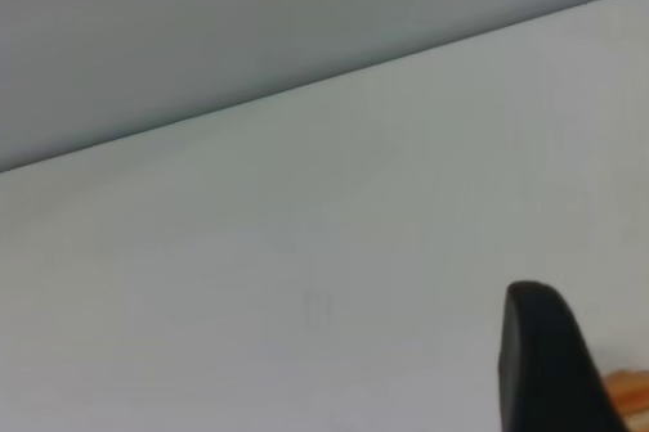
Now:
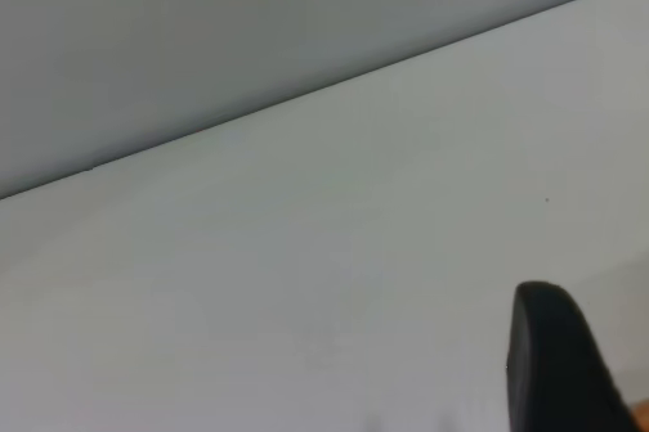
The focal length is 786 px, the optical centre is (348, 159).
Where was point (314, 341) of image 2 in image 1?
[314, 309]
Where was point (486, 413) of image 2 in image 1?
[470, 380]
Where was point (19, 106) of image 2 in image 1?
[49, 78]
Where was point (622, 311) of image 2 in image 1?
[600, 293]
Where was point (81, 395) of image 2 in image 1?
[94, 349]
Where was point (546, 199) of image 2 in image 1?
[535, 189]
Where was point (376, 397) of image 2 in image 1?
[369, 362]
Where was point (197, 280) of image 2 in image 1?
[207, 249]
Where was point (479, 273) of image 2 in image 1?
[470, 253]
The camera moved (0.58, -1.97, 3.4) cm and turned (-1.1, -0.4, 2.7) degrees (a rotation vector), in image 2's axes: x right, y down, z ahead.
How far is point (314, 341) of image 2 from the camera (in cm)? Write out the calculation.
Same point in image 1: (314, 309)
Lens distortion: small
Corrected for the turn = (314, 309) rotated by (1.1, 0.4, -2.7) degrees = (326, 295)
Disparity in y = 295 - 341 = -46 px
Pixels from centre = 295 - 159 = 136 px
Depth = (focal length * move down - pixels from centre * move ahead) / disparity = (786 * (-1.97) - 136 * 3.4) / (-46) = (-1548.42 - 462.4) / (-46) = -2010.82 / (-46) = 43.7 cm
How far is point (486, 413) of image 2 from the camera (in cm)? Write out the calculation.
Same point in image 1: (470, 380)
Lens distortion: small
Corrected for the turn = (470, 380) rotated by (1.1, 0.4, -2.7) degrees = (485, 358)
Disparity in y = 358 - 413 = -55 px
Pixels from centre = 358 - 159 = 199 px
Depth = (focal length * move down - pixels from centre * move ahead) / disparity = (786 * (-1.97) - 199 * 3.4) / (-55) = (-1548.42 - 676.6) / (-55) = -2225.02 / (-55) = 40.5 cm
